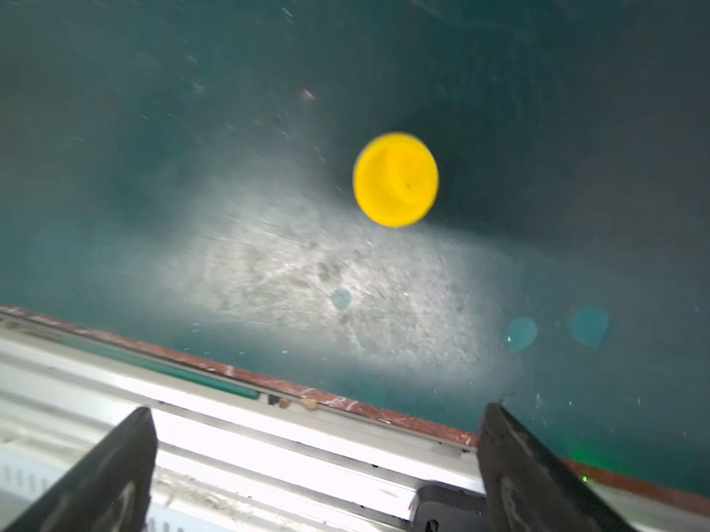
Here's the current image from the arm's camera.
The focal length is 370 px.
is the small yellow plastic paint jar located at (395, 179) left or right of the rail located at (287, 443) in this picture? right
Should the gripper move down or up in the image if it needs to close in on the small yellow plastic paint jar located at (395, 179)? up
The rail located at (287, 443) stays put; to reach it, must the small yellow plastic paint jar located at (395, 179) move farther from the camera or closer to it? farther
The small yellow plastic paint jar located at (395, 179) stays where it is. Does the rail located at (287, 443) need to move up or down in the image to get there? up
